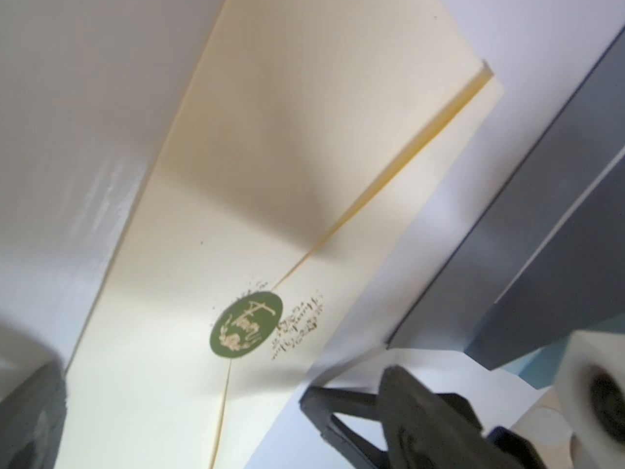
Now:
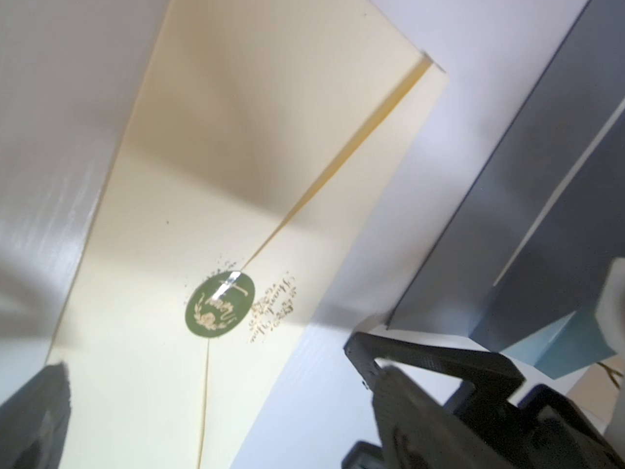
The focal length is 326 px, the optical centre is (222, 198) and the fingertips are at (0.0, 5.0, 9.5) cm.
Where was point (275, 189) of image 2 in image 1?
[311, 214]
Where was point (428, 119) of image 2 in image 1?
[475, 137]
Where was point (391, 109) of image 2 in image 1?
[442, 127]
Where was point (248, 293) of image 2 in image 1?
[275, 313]
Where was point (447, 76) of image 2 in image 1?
[503, 89]
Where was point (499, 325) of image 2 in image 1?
[492, 344]
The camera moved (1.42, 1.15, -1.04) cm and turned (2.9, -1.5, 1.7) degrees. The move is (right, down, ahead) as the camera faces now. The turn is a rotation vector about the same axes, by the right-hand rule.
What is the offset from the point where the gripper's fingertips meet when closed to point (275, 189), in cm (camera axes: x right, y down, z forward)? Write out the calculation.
Same point in image 1: (311, 214)
Lens distortion: small
Without the rotation = (311, 214) rotated by (-2.9, 1.5, -1.7) degrees = (321, 228)
Disparity in x = 321 − 275 = 46 px
Pixels from centre = 321 − 222 = 99 px
Depth = (focal length × move right − pixels from centre × move ahead) ÷ disparity = (326 × 1.42 − 99 × (-1.04)) ÷ 46 = (462.92 − (-102.96)) ÷ 46 = 565.88 ÷ 46 = 12.3 cm
Right of the camera = (x − centre x) × depth ÷ focal length = (275 − 222) × 12.3 ÷ 326 = 2.0 cm
Down from the camera = (y − centre y) × depth ÷ focal length = (189 − 198) × 12.3 ÷ 326 = -0.3 cm
Offset = (right, down, depth) − fingertips = (2.0, -0.3, 12.3) − (0.0, 5.0, 9.5) = (2.0, -5.3, 2.8) cm
Would the fingertips close on that exact spot? no
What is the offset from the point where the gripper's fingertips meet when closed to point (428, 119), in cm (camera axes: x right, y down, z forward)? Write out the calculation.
Same point in image 1: (475, 137)
Lens distortion: small
Without the rotation = (475, 137) rotated by (-2.9, 1.5, -1.7) degrees = (485, 145)
Disparity in x = 485 − 428 = 57 px
Pixels from centre = 485 − 222 = 263 px
Depth = (focal length × move right − pixels from centre × move ahead) ÷ disparity = (326 × 1.42 − 263 × (-1.04)) ÷ 57 = (462.92 − (-273.52)) ÷ 57 = 736.44 ÷ 57 = 12.9 cm
Right of the camera ≈ 8.2 cm
Down from the camera ≈ -2.9 cm
Offset = (right, down, depth) − fingertips = (8.2, -2.9, 12.9) − (0.0, 5.0, 9.5) = (8.2, -7.9, 3.4) cm
Would the fingertips close on that exact spot? no
